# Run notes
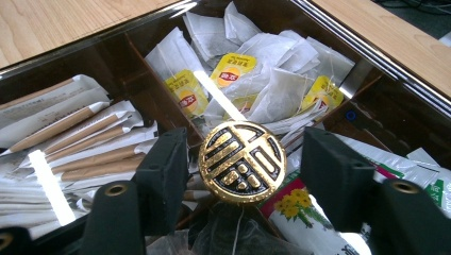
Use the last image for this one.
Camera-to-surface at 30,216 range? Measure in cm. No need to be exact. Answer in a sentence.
It's about 10 centimetres away.
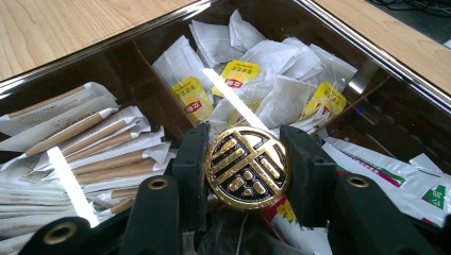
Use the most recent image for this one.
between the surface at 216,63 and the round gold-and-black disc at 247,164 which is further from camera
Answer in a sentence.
The surface at 216,63 is deeper.
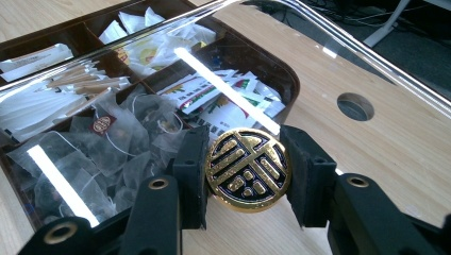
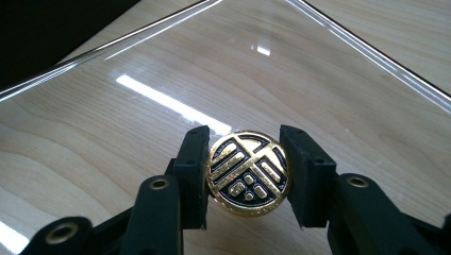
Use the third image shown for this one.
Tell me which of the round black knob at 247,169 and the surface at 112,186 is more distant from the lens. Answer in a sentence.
The surface at 112,186 is deeper.
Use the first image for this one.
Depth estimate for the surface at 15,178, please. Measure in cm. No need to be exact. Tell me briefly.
Estimated at 12 centimetres.
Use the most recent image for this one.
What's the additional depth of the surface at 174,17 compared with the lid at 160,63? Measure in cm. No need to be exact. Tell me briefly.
About 3 centimetres.
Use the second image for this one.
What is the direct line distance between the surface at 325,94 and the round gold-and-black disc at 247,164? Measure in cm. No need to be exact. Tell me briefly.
Looks like 11 centimetres.
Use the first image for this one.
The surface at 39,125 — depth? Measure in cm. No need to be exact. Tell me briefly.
About 13 centimetres from the camera.
